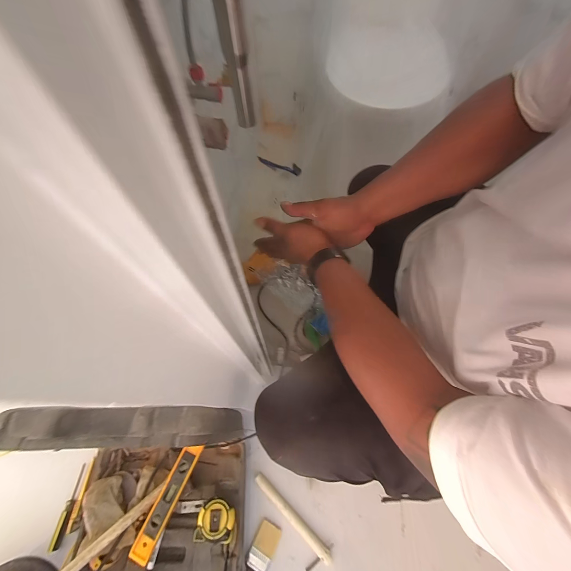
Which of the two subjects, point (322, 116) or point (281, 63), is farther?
point (281, 63)

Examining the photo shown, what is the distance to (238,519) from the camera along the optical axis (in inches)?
20.57

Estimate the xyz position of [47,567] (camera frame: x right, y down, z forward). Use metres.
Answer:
(-0.514, 0.609, 0.523)

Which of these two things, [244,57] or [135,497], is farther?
[135,497]

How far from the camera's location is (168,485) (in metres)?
0.52

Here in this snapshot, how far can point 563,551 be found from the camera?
11.6 centimetres

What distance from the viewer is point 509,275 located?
228 mm

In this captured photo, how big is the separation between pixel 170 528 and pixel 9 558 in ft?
1.32

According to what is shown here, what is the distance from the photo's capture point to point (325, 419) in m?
0.33

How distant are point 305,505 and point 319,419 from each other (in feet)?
1.34

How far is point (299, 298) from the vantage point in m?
0.82

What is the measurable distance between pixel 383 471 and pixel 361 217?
1.114ft

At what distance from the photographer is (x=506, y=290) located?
0.22 m

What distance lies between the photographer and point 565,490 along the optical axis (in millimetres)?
118

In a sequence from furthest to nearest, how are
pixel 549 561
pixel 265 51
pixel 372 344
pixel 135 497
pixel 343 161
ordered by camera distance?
pixel 265 51 → pixel 343 161 → pixel 135 497 → pixel 372 344 → pixel 549 561

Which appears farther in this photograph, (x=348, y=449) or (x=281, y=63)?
(x=281, y=63)

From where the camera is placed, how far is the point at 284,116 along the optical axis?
4.160 ft

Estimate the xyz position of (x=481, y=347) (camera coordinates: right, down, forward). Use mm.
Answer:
(171, 54, 211)

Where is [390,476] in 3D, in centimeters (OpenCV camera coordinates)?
(13.4, 24.5, 31.0)

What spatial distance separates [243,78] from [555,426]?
1.584ft

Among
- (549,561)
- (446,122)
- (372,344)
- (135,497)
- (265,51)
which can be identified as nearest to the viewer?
(549,561)

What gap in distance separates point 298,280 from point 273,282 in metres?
0.08

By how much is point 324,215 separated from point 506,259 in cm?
20.2
